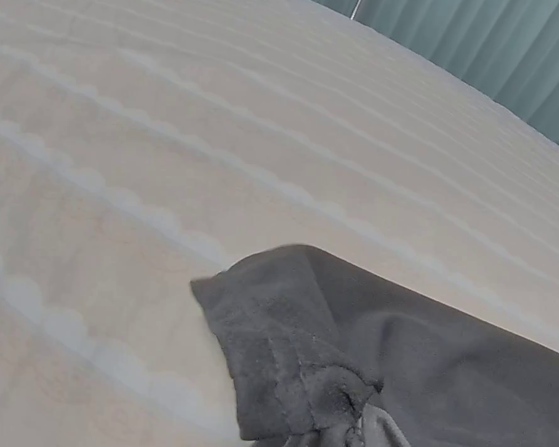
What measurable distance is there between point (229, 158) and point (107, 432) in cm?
18.8

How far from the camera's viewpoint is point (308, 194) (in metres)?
0.24

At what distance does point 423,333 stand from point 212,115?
23.9cm

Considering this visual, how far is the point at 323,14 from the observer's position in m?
0.92

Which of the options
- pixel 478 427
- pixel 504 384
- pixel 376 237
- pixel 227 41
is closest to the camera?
pixel 478 427

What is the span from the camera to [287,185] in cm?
24.0

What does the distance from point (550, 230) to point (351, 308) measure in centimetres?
38.2

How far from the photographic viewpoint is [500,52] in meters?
1.17

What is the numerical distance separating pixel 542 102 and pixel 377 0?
0.92 meters

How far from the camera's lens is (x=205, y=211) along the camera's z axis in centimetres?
20.0

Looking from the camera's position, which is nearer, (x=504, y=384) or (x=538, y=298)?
(x=504, y=384)

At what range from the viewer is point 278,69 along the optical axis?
40.4 cm

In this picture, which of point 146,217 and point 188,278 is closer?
point 188,278

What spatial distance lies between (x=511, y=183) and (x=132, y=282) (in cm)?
50.8

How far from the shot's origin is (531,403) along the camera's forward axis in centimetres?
15.0

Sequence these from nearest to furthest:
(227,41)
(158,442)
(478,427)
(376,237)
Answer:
(158,442), (478,427), (376,237), (227,41)

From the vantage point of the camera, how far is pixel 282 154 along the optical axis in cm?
26.7

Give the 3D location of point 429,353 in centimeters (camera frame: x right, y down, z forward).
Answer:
(8.0, 7.1, 15.5)

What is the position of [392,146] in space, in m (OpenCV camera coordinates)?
(0.125, -0.088, 0.347)

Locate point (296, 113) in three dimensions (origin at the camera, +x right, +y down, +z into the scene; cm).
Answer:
(1.5, -11.4, 32.9)

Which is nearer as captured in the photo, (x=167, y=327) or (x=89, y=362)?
(x=89, y=362)

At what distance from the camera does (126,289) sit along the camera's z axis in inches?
5.93

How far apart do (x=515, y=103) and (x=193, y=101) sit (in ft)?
5.25
